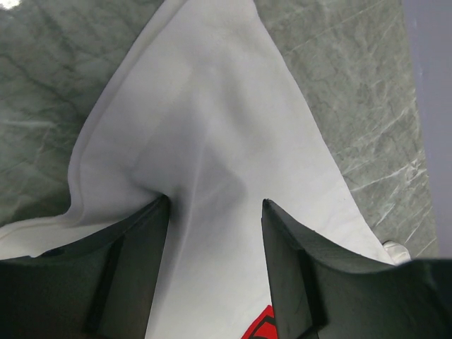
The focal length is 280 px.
Please report the left/right offset of the white cloth at pixel (201,120) from the gripper. About 0.7 cm left.
By how much should the gripper move forward to bring its tips level with the white cloth at pixel (201,120)? The white cloth at pixel (201,120) is 3.0 cm ahead.
